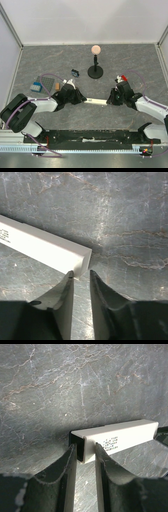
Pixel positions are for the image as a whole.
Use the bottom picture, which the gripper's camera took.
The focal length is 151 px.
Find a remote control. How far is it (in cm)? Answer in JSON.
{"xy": [126, 435], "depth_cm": 18.2}
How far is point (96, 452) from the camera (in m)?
0.132
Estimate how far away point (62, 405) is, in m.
0.142
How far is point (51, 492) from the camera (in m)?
0.060
